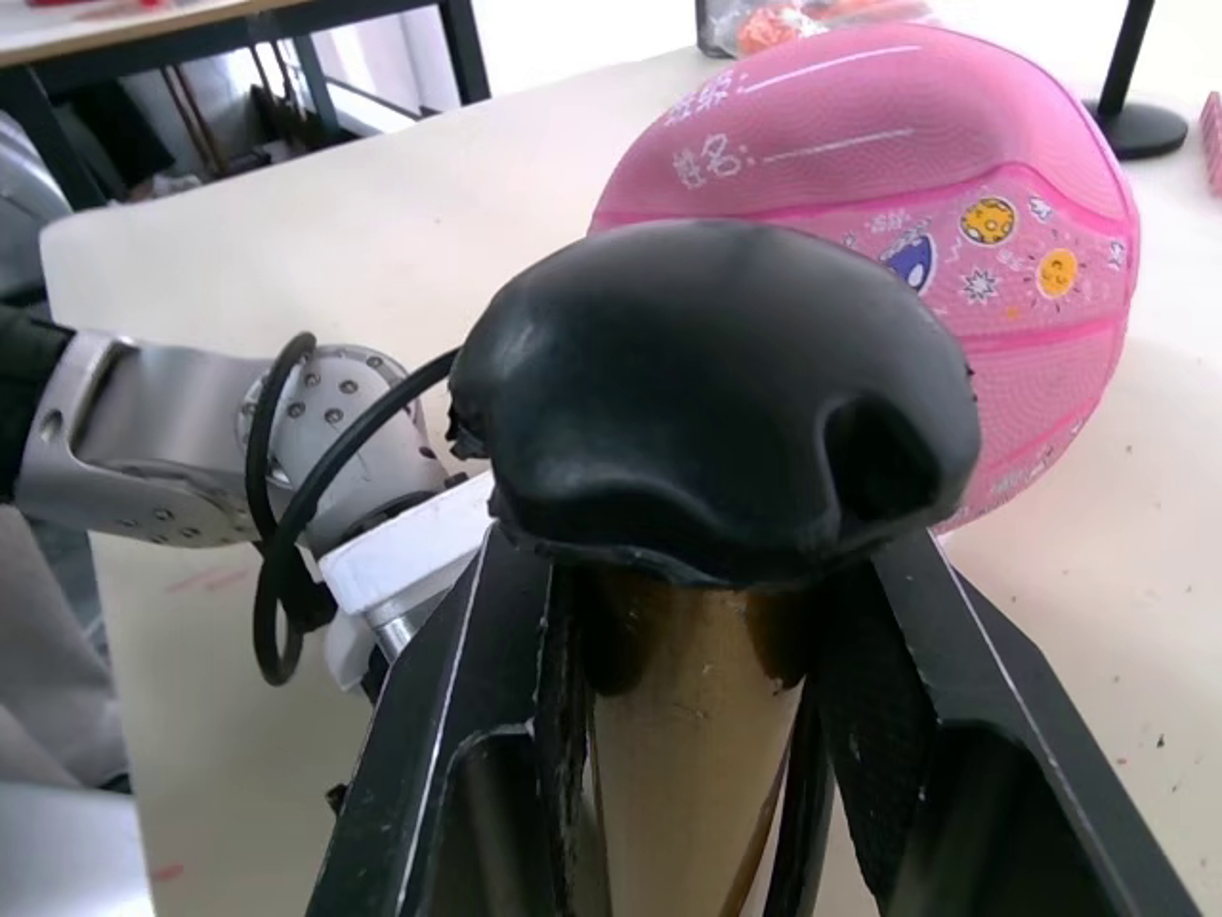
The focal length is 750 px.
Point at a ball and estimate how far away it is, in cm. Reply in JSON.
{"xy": [923, 148], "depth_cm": 19.4}
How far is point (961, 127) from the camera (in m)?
0.194
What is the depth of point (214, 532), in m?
0.240
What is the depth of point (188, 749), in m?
0.244
